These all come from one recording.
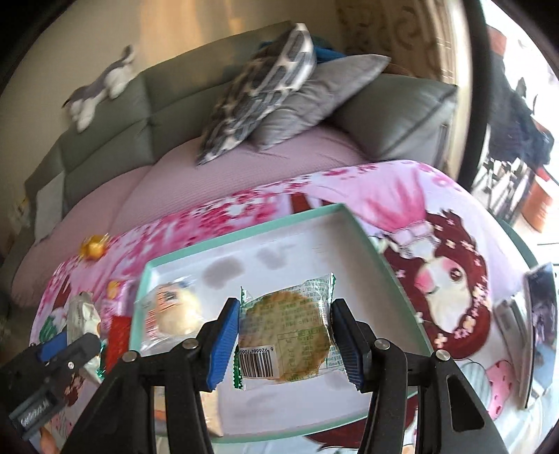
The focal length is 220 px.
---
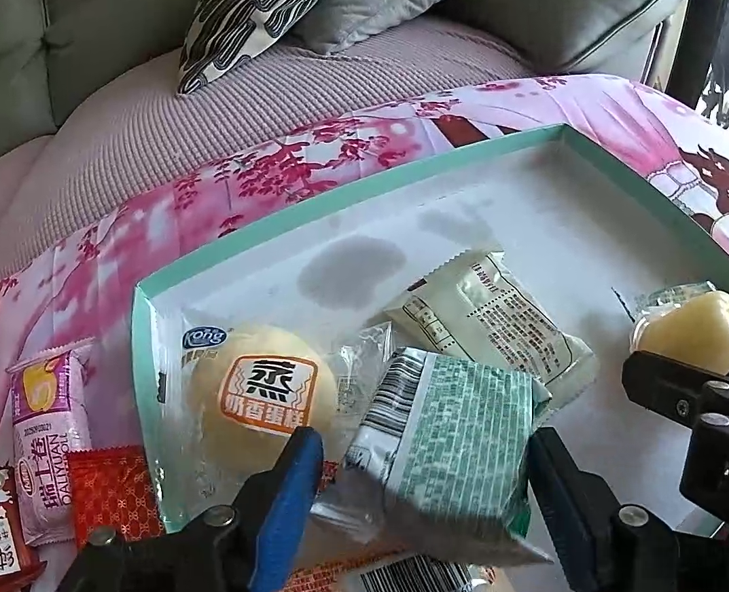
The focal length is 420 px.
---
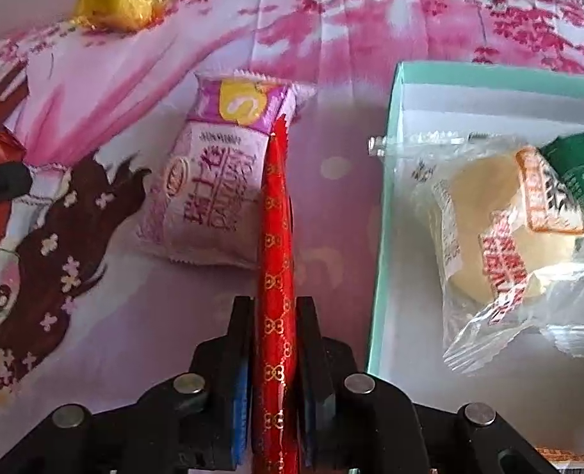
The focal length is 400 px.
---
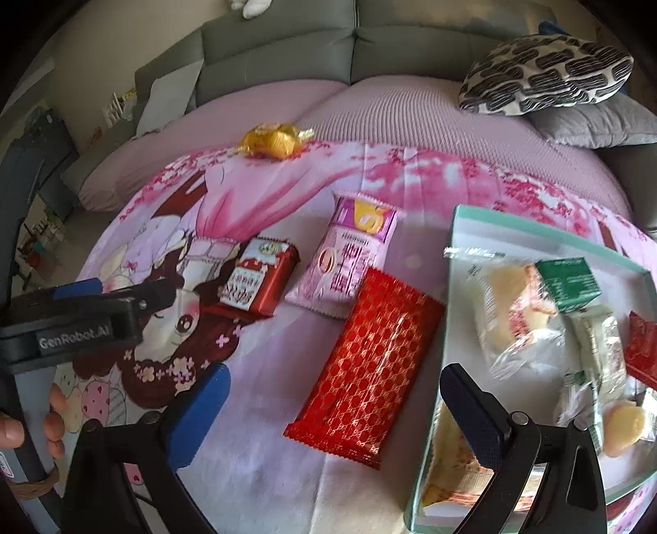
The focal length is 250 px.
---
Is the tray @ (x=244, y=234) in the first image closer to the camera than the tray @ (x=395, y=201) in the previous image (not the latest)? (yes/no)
No
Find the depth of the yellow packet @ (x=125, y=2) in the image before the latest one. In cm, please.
~26.4cm
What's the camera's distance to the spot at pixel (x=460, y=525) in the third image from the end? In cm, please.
~8.9cm
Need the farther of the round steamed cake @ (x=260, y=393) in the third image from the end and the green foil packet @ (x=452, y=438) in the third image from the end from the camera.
The round steamed cake
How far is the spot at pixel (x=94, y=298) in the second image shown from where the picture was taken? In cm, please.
~24.3cm
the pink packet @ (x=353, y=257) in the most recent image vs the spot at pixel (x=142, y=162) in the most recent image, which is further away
The spot at pixel (x=142, y=162) in the most recent image
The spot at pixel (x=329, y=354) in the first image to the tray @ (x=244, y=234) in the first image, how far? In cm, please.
~20.8cm
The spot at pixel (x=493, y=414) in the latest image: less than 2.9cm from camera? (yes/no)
No
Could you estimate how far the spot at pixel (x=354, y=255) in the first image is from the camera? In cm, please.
~24.2cm
